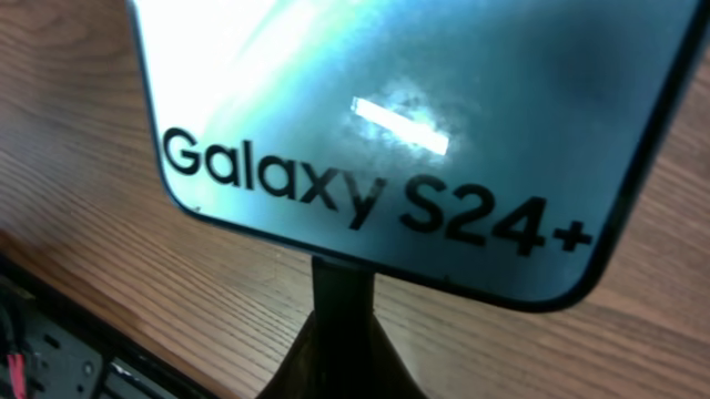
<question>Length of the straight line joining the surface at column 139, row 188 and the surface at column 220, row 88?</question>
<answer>25.1 cm</answer>
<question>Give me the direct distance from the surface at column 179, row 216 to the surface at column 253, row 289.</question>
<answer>7.7 cm</answer>
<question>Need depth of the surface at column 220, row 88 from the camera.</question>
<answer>5.7 cm</answer>
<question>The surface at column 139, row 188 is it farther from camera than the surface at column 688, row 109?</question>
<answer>yes</answer>
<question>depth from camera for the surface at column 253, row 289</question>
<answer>25.3 cm</answer>
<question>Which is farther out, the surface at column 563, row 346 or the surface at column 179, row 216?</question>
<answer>the surface at column 179, row 216</answer>
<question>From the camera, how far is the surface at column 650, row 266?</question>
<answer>19.8 cm</answer>
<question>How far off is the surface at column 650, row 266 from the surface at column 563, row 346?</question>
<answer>6.6 cm</answer>
